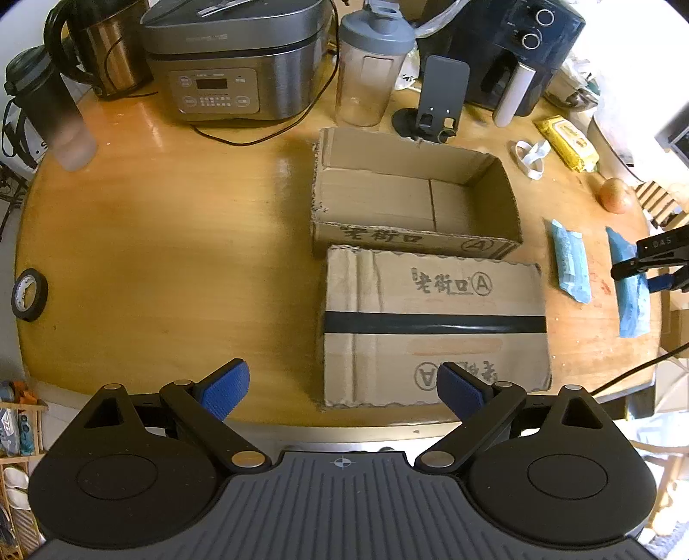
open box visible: yes
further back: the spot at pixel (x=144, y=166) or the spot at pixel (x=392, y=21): the spot at pixel (x=144, y=166)
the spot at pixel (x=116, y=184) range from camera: 353 millimeters
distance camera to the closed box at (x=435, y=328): 256 millimeters
